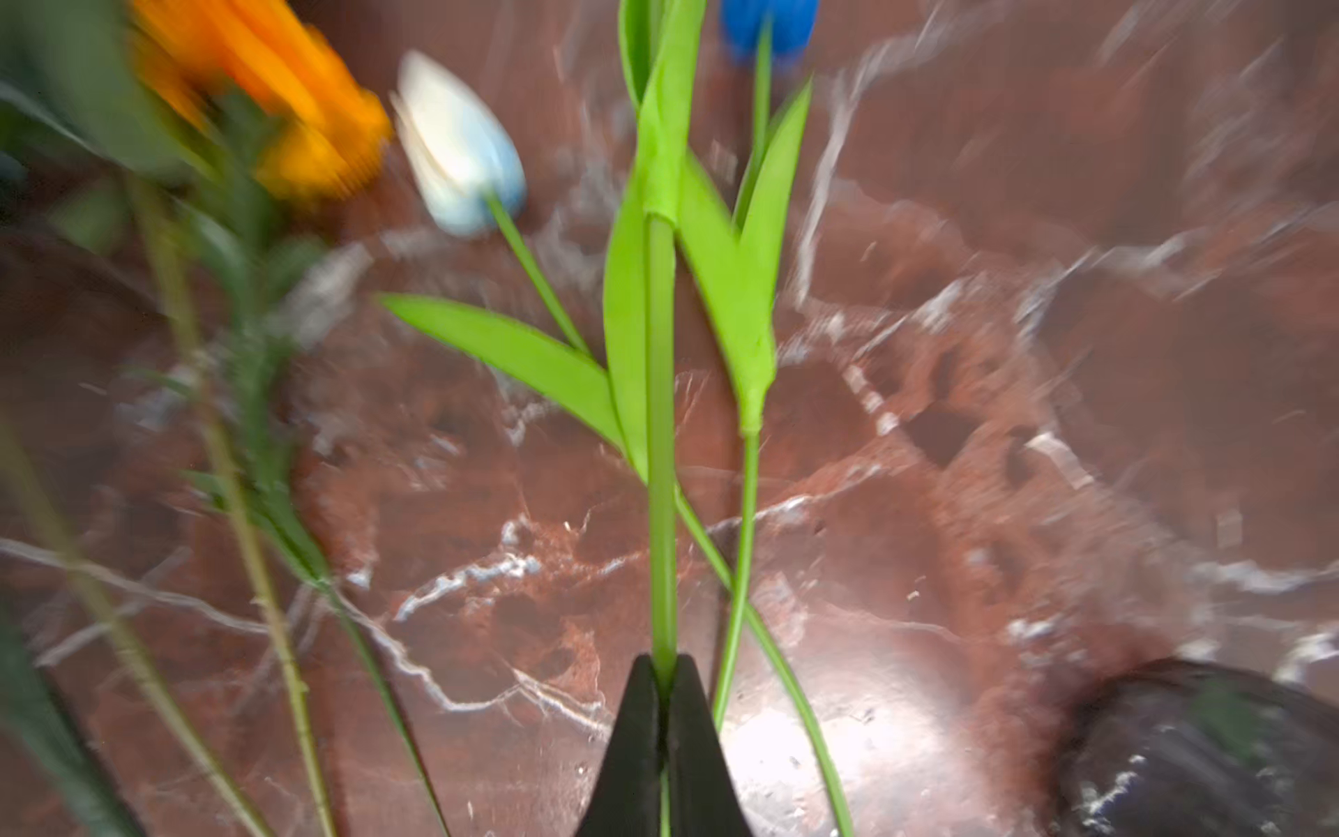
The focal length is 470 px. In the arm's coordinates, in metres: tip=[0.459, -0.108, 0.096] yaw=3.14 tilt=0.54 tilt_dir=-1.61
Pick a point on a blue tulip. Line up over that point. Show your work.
Blue tulip: pixel (741, 30)
Spot straight below the gripper: (657, 579)
Offset right in the picture ~ 0.032 m
Offset up in the picture ~ 0.187 m
Picture right, in the arm's axes = (cos(yaw), sin(yaw)) = (cos(3.14), sin(3.14)) = (-1.000, 0.002)
Picture up, in the arm's axes = (-sin(yaw), cos(yaw)) = (-0.002, -1.000)
Move = offset right * picture right + offset up * picture up = 0.032 * (-1.000, 0.002) + 0.187 * (-0.002, -1.000) = (-0.032, -0.187) m
New position = tip + move = (0.459, -0.108) + (-0.032, -0.187) = (0.427, -0.295) m
Distance to move = sqrt((-0.032)**2 + (-0.187)**2) = 0.190 m
Already lined up (within 0.02 m)? 0.190 >= 0.02, so no
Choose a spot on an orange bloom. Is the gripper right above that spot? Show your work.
Orange bloom: pixel (216, 44)
Spot straight below the gripper: (657, 579)
Offset right in the picture ~ -0.120 m
Offset up in the picture ~ 0.149 m
Picture right, in the arm's axes = (cos(yaw), sin(yaw)) = (cos(3.14), sin(3.14)) = (-1.000, 0.002)
Picture up, in the arm's axes = (-sin(yaw), cos(yaw)) = (-0.002, -1.000)
Move = offset right * picture right + offset up * picture up = -0.120 * (-1.000, 0.002) + 0.149 * (-0.002, -1.000) = (0.120, -0.149) m
New position = tip + move = (0.459, -0.108) + (0.120, -0.149) = (0.579, -0.257) m
Distance to move = sqrt(0.120**2 + (-0.149)**2) = 0.191 m
Lined up (within 0.02 m)? 0.191 >= 0.02, so no
